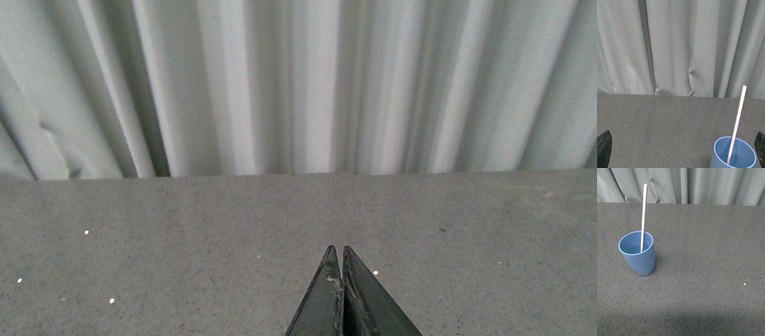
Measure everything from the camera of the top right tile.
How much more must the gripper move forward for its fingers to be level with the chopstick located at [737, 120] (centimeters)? around 18.0 cm
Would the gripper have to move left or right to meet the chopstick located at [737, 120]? right
